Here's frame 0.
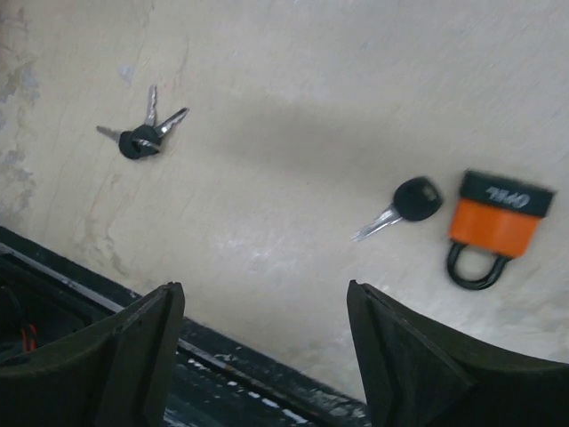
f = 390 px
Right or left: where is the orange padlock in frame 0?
right
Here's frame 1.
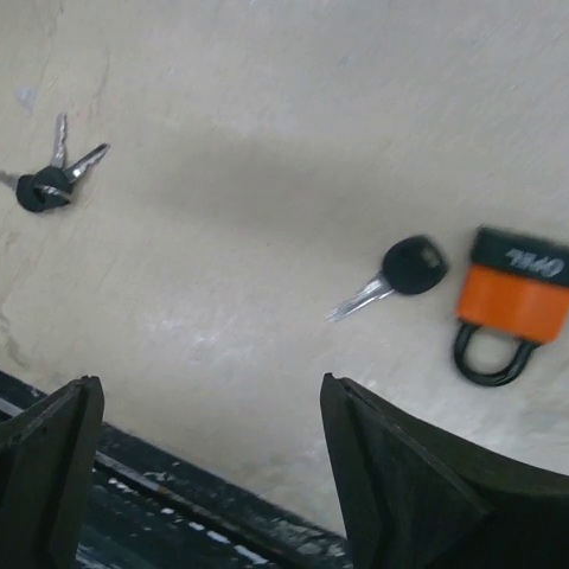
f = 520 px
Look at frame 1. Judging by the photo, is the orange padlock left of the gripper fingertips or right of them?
right
